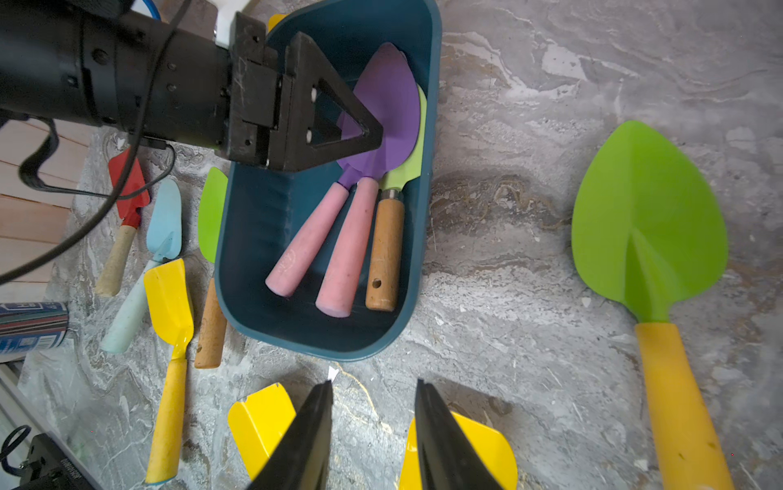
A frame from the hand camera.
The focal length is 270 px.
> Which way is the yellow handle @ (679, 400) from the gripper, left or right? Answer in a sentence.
In the photo, the yellow handle @ (679, 400) is found to the right of the gripper.
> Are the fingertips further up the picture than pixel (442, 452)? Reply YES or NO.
YES.
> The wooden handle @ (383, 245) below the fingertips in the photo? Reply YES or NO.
NO.
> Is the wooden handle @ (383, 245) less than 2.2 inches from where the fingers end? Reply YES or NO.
NO.
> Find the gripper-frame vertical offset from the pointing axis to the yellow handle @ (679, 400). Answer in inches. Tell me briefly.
Go 1.7 inches down.
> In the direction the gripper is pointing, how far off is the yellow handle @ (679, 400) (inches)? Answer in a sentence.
The gripper's remaining advance to be level with the yellow handle @ (679, 400) is 1.2 inches.
